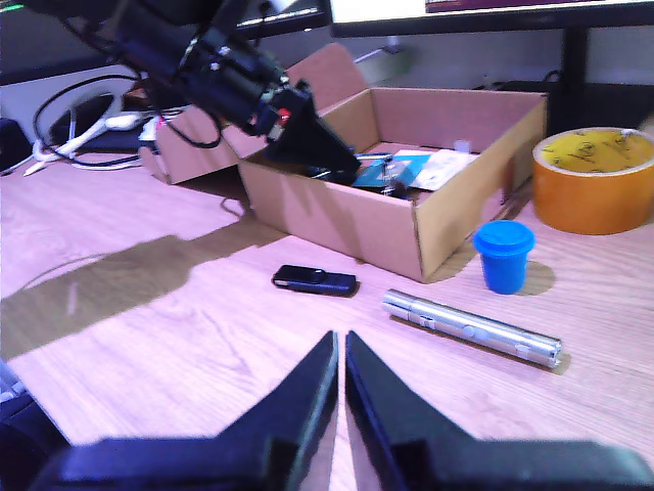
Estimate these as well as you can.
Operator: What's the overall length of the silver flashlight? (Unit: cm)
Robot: Approximately 11.2cm.
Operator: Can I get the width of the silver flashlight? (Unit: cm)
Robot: About 1.8cm.
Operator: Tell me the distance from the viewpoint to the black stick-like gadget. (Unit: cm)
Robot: The depth is 36.0cm.
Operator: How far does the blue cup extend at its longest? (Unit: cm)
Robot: Approximately 4.9cm.
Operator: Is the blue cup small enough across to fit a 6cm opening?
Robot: Yes.
